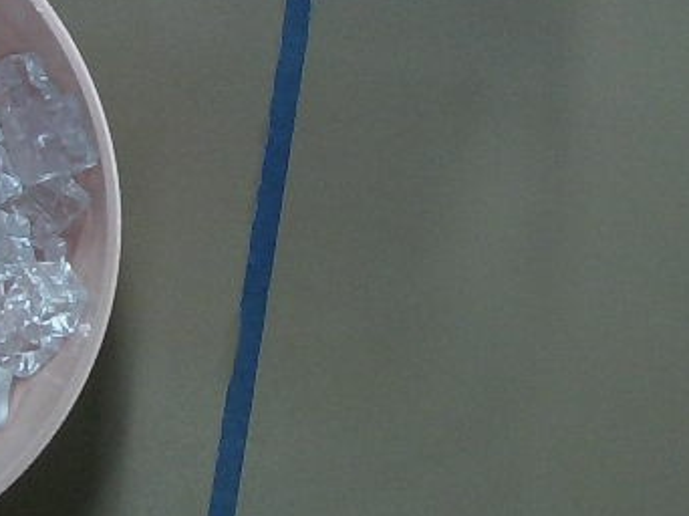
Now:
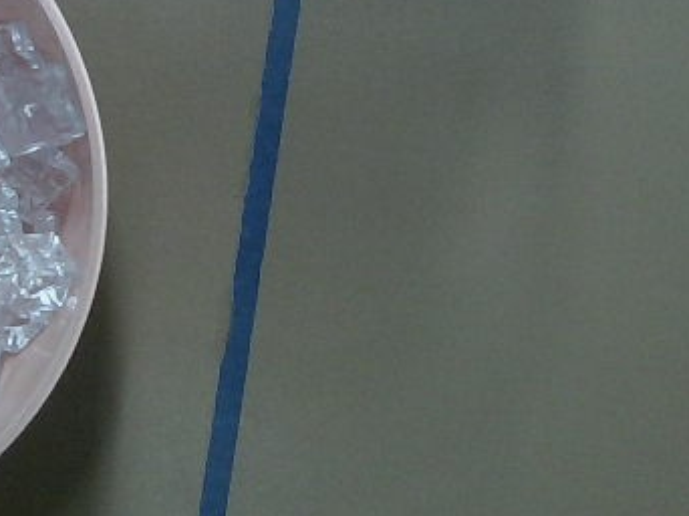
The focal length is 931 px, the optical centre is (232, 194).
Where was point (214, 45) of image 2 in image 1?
[223, 74]
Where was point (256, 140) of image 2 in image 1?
[264, 167]
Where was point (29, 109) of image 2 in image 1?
[42, 139]
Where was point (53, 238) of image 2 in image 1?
[64, 265]
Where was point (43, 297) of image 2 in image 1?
[55, 323]
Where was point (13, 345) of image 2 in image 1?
[24, 370]
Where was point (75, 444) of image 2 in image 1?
[83, 467]
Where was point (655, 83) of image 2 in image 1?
[657, 114]
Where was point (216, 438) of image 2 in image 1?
[223, 462]
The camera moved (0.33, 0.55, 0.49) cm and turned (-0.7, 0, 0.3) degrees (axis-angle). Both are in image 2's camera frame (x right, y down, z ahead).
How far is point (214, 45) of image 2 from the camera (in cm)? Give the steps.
In image 1: (223, 74)
Lens distortion: small
Without the rotation = (223, 74) rotated by (0.7, 0, -0.3) degrees = (222, 62)
Shift in y = 62 - 45 = 17 px
Pixels from centre = 62 - 194 = -132 px
Depth = (focal length * move down - pixels from centre * move ahead) / shift = (931 * 0.55 - (-132) * 0.49) / 17 = (512.05 - (-64.68)) / 17 = 576.73 / 17 = 33.9 cm
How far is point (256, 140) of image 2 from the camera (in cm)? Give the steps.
In image 1: (264, 167)
Lens distortion: small
Without the rotation = (264, 167) rotated by (0.7, 0, -0.3) degrees = (264, 155)
Shift in y = 155 - 140 = 15 px
Pixels from centre = 155 - 194 = -39 px
Depth = (focal length * move down - pixels from centre * move ahead) / shift = (931 * 0.55 - (-39) * 0.49) / 15 = (512.05 - (-19.11)) / 15 = 531.16 / 15 = 35.4 cm
